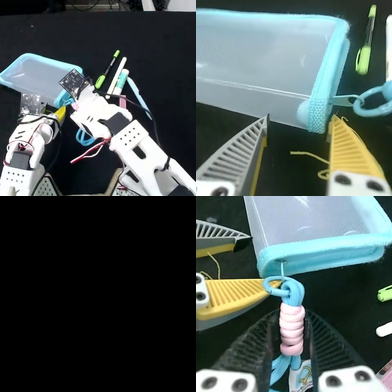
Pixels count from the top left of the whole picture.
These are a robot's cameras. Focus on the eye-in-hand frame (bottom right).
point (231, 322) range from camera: 8.1 inches
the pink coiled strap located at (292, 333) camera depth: 4.5 inches
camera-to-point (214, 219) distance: 9.1 inches
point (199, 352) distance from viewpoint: 7.9 inches
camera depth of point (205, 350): 7.9 inches
